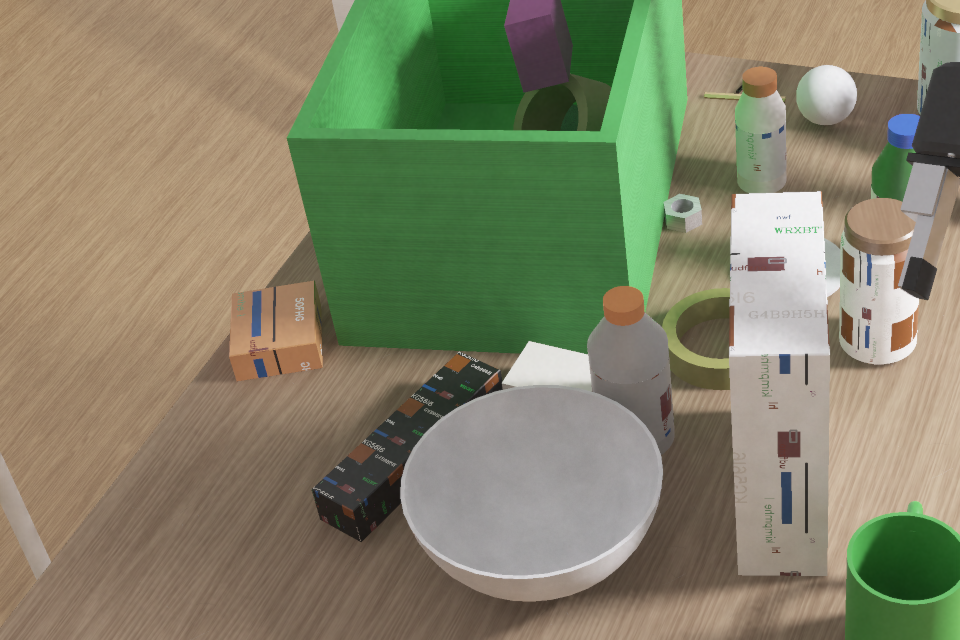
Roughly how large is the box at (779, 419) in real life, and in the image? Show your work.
Actual size ≈ 27.1 cm
Edge pixels: (779, 193), (779, 575)
Apparent size = 575 − 193 = 382 px
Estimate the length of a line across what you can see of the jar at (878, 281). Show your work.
Actual size ≈ 13.6 cm
Edge pixels: (878, 364), (880, 198)
Apparent size = √((880 − 878)² + (364 − 198)²) = 166 px
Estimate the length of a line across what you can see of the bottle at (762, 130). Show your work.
Actual size ≈ 4.3 cm
Edge pixels: (736, 130), (785, 130)
Apparent size = 785 − 736 = 49 px
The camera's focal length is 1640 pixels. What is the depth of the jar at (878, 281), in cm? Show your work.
Depth = focal length × actual size / apparent size = 1640 × 13.6 / 166 = 134.4 cm
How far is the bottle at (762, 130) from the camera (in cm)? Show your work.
Depth = focal length × actual size / apparent size = 1640 × 4.3 / 49 = 143.9 cm
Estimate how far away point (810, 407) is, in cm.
106.0
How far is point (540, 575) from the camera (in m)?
1.106
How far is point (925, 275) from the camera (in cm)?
101.7
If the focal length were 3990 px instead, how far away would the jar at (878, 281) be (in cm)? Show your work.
Depth = focal length × actual size / apparent size = 3990 × 13.6 / 166 = 326.9 cm
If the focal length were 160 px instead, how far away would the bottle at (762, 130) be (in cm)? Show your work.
Depth = focal length × actual size / apparent size = 160 × 4.3 / 49 = 14.0 cm
